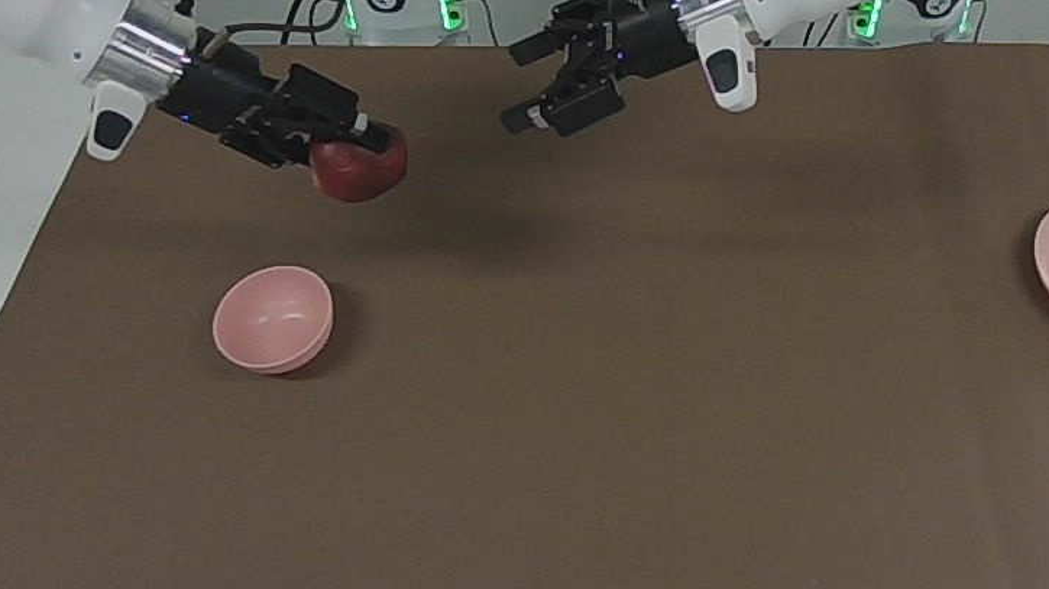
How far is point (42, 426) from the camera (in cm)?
90.6
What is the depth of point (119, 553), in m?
0.836
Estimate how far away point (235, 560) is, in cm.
83.4
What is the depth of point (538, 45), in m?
0.775
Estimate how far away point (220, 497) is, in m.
0.869
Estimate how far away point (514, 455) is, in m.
0.899
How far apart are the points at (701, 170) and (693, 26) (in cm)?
46.1
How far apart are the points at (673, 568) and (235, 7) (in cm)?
166.8
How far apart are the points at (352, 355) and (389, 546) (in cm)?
21.4
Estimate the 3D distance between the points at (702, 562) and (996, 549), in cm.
28.1
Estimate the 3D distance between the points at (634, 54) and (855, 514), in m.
0.503
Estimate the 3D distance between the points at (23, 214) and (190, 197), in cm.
19.1
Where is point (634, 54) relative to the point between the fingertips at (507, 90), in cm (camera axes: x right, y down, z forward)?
10.9, -2.0, -6.5
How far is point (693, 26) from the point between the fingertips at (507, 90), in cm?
18.0
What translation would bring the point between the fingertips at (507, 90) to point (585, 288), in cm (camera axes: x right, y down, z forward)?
5.0, 19.2, 25.9
